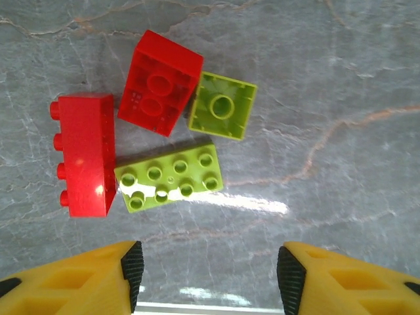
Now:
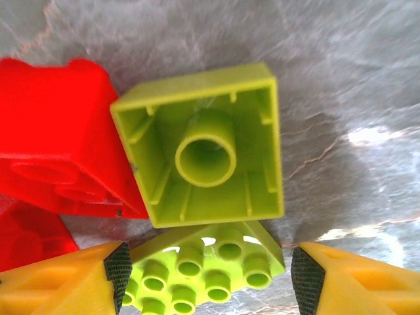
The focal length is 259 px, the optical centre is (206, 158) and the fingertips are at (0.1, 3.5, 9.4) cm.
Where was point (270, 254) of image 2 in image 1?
[219, 174]
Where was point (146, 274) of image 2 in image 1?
[150, 166]
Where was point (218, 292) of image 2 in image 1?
[188, 189]
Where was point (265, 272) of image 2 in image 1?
[217, 180]
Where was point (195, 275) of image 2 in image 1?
[183, 172]
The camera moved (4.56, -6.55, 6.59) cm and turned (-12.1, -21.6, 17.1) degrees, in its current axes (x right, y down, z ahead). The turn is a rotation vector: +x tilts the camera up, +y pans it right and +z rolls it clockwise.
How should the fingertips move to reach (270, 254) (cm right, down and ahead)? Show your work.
Match in image 1: (219, 174)
Lens distortion: small
Corrected for the turn = (219, 174) rotated by (12.1, 21.6, -17.1) degrees = (320, 97)
Shift in y = 97 − 254 = -157 px
Pixels from centre = 97 − 158 = -61 px
Depth = (focal length × move down − pixels from centre × move ahead) ÷ shift = (259 × (-6.55) − (-61) × 6.59) ÷ (-157) = (-1696.45 − (-401.99)) ÷ (-157) = -1294.46 ÷ (-157) = 8.2 cm
Right of the camera = (x − centre x) × depth ÷ focal length = (270 − 206) × 8.2 ÷ 259 = 2.0 cm
Down from the camera = (y − centre y) × depth ÷ focal length = (254 − 158) × 8.2 ÷ 259 = 3.0 cm
From the fingertips = (right, down, depth) − fingertips = (2.0, 3.0, 8.2) − (0.1, 3.5, 9.4) = (1.9, -0.5, -1.2) cm
Between the fingers? yes
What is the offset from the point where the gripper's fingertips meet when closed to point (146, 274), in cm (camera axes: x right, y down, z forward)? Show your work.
Match in image 1: (150, 166)
Lens distortion: small
Corrected for the turn = (150, 166) rotated by (12.1, 21.6, -17.1) degrees = (244, 113)
Shift in y = 113 − 274 = -161 px
Pixels from centre = 113 − 158 = -45 px
Depth = (focal length × move down − pixels from centre × move ahead) ÷ shift = (259 × (-6.55) − (-45) × 6.59) ÷ (-161) = (-1696.45 − (-296.55)) ÷ (-161) = -1399.9 ÷ (-161) = 8.7 cm
Right of the camera = (x − centre x) × depth ÷ focal length = (146 − 206) × 8.7 ÷ 259 = -2.0 cm
Down from the camera = (y − centre y) × depth ÷ focal length = (274 − 158) × 8.7 ÷ 259 = 3.9 cm
From the fingertips = (right, down, depth) − fingertips = (-2.0, 3.9, 8.7) − (0.1, 3.5, 9.4) = (-2.1, 0.4, -0.7) cm
Between the fingers? maybe
